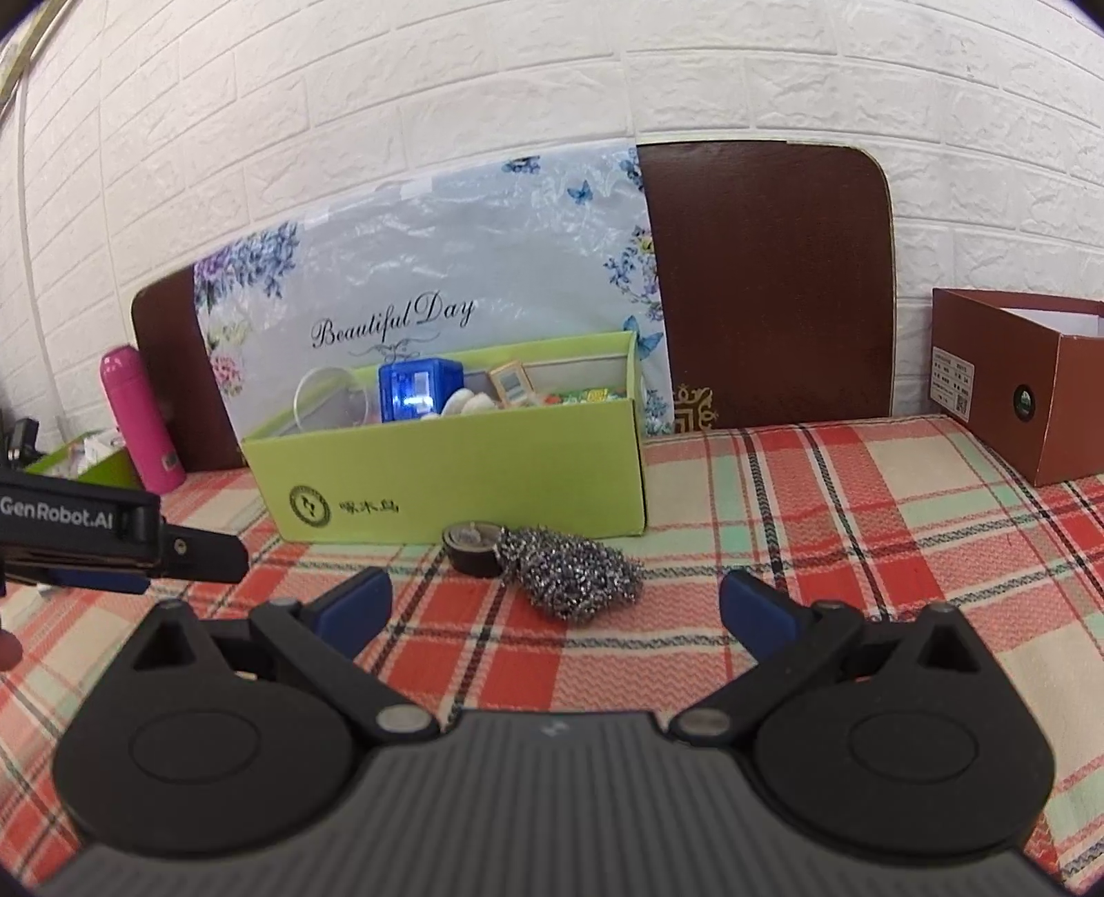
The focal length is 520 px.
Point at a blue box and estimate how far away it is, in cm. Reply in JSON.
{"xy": [415, 387], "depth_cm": 39.6}
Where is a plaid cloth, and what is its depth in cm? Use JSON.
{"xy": [887, 518], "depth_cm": 27.1}
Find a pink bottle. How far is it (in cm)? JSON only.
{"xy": [124, 378], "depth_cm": 46.4}
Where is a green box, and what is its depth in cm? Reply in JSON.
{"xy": [565, 468], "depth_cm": 29.3}
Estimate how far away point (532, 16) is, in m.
0.333
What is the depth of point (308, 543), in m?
0.359
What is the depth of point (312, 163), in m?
0.415
